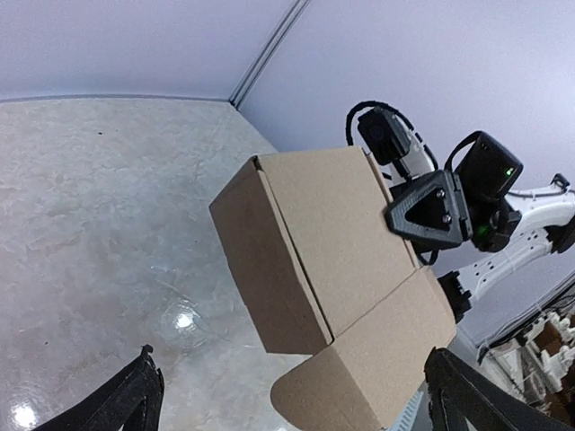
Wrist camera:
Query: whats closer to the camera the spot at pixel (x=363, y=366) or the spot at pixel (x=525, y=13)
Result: The spot at pixel (x=363, y=366)
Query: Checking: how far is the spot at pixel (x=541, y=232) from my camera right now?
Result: 44.8 cm
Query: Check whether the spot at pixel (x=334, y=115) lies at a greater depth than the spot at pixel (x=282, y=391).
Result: Yes
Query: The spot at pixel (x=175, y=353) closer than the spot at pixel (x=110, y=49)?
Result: Yes
